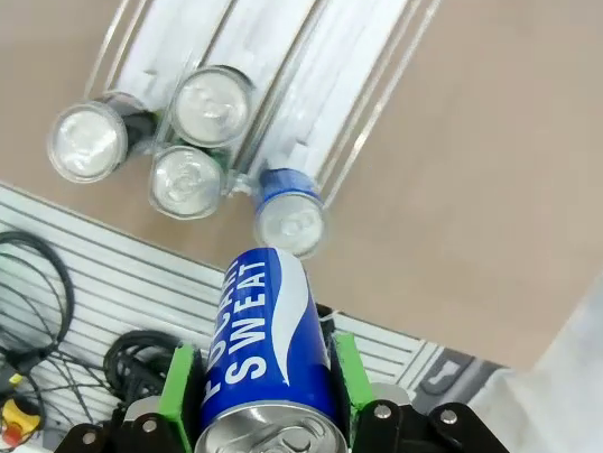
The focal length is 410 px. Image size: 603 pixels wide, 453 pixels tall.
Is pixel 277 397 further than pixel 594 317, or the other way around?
pixel 594 317

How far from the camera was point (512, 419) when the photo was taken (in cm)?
146.0

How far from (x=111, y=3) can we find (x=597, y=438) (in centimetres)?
175.8

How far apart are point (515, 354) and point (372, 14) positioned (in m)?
0.524

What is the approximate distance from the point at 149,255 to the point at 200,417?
50.9cm

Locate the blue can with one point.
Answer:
[265,359]

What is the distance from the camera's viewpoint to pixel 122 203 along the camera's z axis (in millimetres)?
404

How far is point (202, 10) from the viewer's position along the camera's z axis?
0.337 metres

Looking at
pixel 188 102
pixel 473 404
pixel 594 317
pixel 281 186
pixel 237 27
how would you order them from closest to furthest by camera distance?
1. pixel 188 102
2. pixel 281 186
3. pixel 237 27
4. pixel 594 317
5. pixel 473 404

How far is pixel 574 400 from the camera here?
4.134 feet

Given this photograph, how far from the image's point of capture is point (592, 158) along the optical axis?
451 millimetres

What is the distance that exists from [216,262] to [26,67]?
0.303m

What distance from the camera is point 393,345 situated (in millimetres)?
696

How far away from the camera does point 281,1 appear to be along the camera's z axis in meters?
0.344

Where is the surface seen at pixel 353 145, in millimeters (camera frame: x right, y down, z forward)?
(53, -83, 411)

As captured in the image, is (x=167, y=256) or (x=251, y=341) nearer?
(x=251, y=341)

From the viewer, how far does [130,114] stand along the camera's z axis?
265mm

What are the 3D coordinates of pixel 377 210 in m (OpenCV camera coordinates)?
(0.082, -0.018, 0.441)
